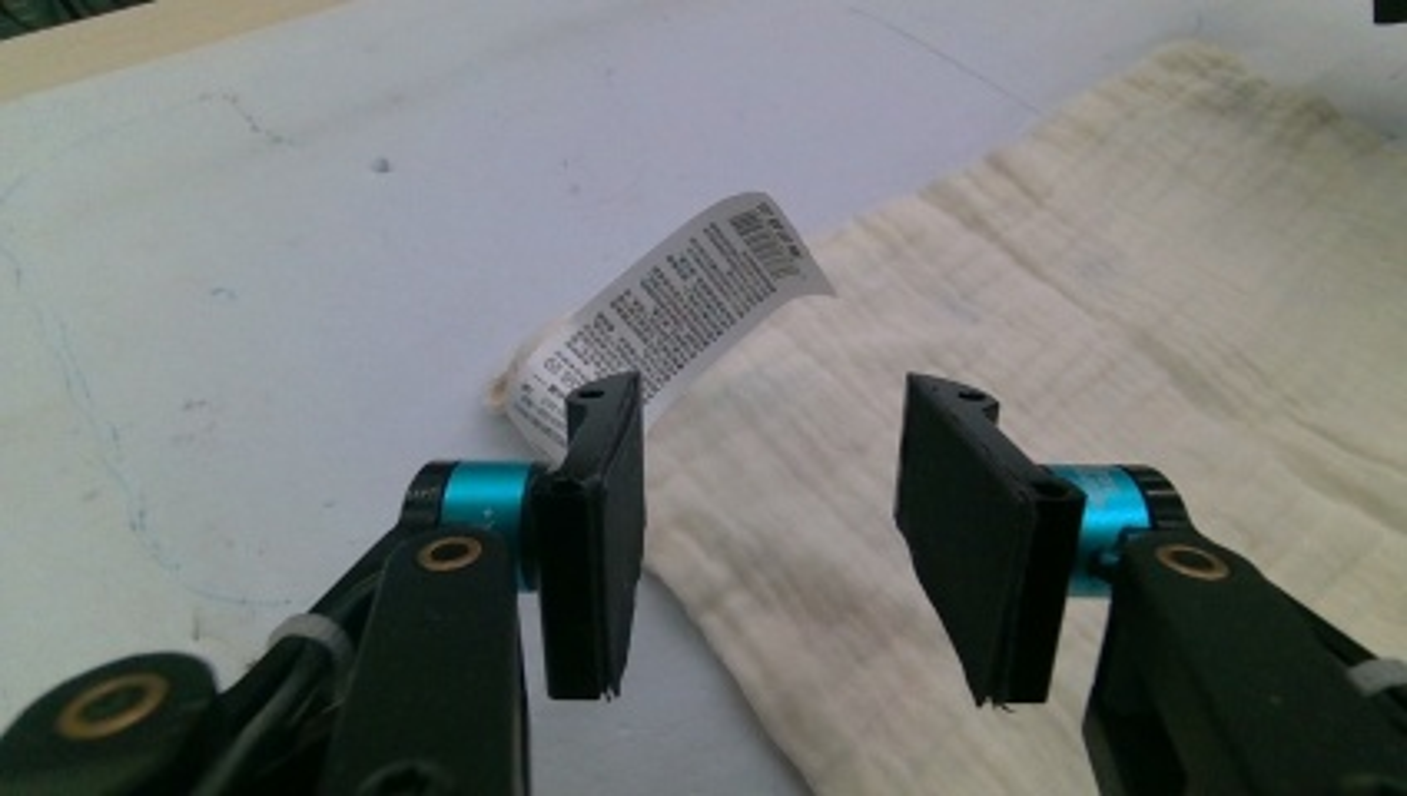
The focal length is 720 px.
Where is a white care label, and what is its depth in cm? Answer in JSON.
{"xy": [678, 306], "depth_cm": 15.8}
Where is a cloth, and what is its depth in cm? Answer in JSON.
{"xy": [1000, 333], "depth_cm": 19.3}
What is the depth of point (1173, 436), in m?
0.178
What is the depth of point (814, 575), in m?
0.152
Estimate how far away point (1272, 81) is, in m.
0.275
